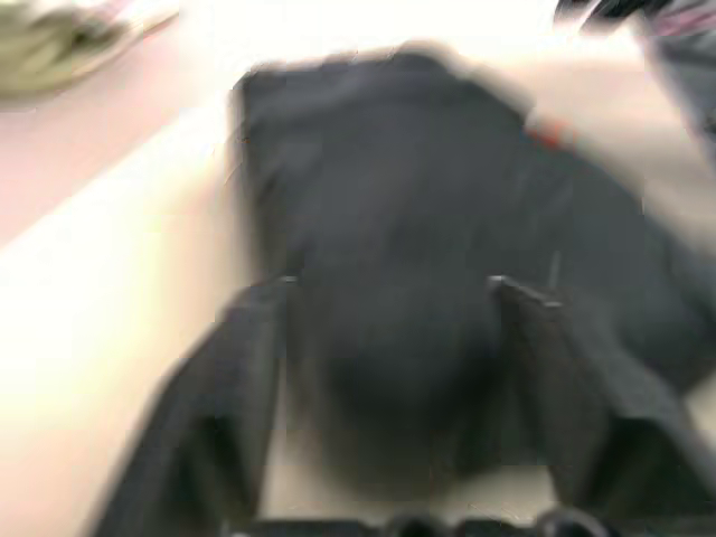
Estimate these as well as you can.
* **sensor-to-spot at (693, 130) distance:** 0.32 meters
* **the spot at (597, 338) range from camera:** 0.07 meters
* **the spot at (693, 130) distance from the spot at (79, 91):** 0.48 meters
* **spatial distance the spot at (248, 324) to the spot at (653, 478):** 0.07 meters
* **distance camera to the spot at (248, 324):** 0.08 meters
